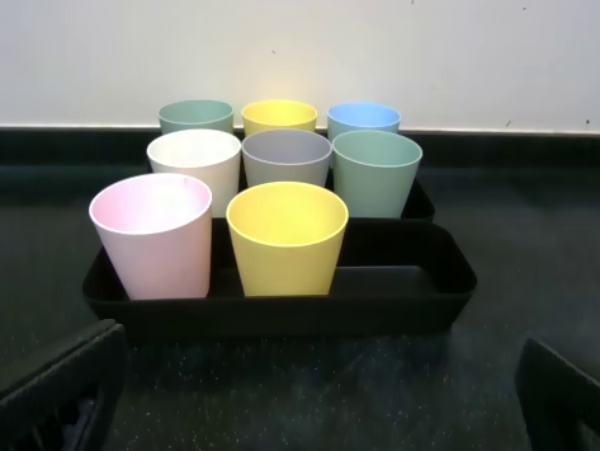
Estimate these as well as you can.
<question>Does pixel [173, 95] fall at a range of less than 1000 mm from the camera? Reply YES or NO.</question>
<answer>YES</answer>
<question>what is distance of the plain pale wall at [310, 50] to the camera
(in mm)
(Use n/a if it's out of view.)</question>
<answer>443</answer>
